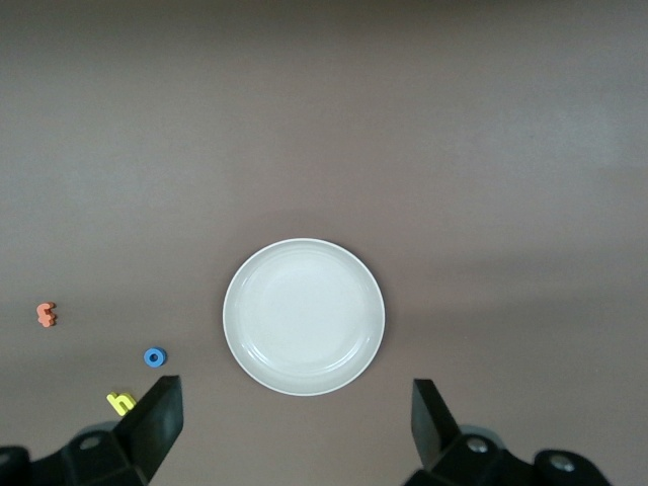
Tell me how far it is between the surface at (x=170, y=250) and the beige plate at pixel (x=304, y=316). I need it in cm. Answer: 18.9
Please tell me the depth of the beige plate at pixel (x=304, y=316) as seen from the camera. I need it in cm. Answer: 49.9
Depth of the surface at (x=303, y=181) from the viewer (cm)? Answer: 48.6
What's the camera depth reading for the surface at (x=403, y=241) (cm)? Answer: 49.3
In three-dimensional space, how far apart are the surface at (x=36, y=99) and the surface at (x=403, y=241) (cm)? Answer: 48.5
Depth estimate for the surface at (x=36, y=99), please. I need it in cm. Answer: 47.7
